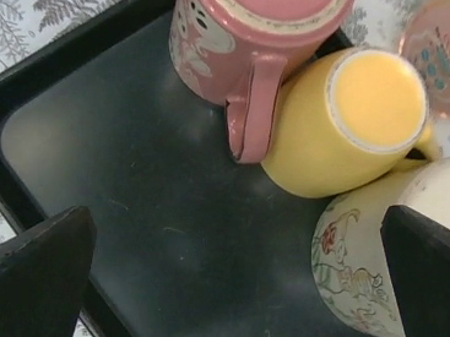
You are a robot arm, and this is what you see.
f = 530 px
1. Which half of the frame is the worse place to drop a tool that must not touch the yellow mug, left or right?
right
2. If the image were rotated by two quarter turns, would the yellow mug sit on the right or left?
left
